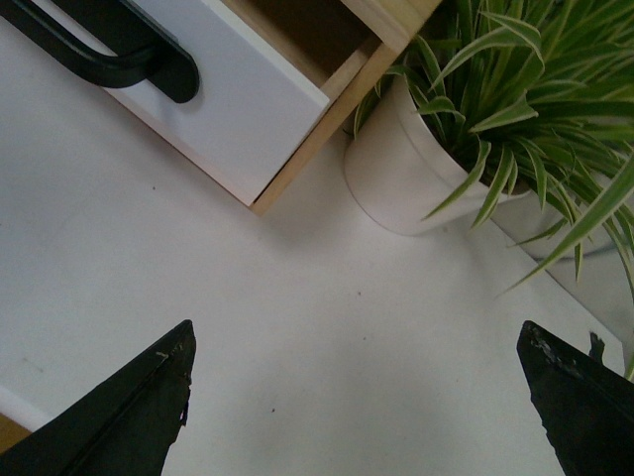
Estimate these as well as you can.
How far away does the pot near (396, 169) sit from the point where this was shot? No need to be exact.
0.38 meters.

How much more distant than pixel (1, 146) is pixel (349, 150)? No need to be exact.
The gap is 0.18 meters.

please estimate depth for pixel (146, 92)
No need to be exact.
Estimated at 0.21 meters.

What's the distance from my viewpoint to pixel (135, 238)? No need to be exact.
It's about 0.31 meters away.

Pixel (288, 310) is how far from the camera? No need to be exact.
Pixel (288, 310) sits about 0.35 meters away.

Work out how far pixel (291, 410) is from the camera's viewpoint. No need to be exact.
I'd estimate 0.31 meters.

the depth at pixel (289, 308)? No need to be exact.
I'd say 0.35 meters.

